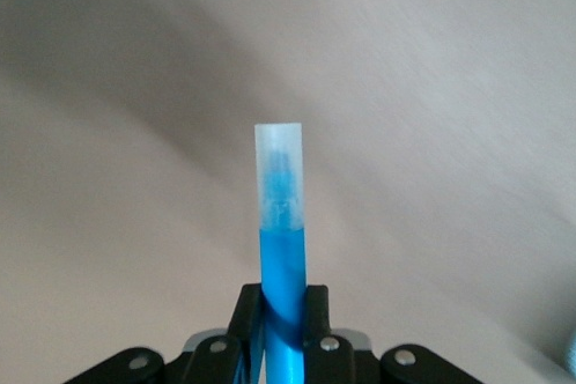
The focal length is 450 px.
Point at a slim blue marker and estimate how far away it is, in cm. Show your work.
Location: (277, 139)
Endpoints: (262, 273), (305, 271)
Size in the image = √((305 - 262)² + (273 - 271)²) = 43 px
Physical size ≈ 1.4 cm
Depth = focal length · physical size / size in the image = 450 · 1.4 / 43 = 14.7 cm
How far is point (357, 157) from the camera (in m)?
0.26
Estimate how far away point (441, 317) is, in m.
0.30
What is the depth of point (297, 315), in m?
0.14
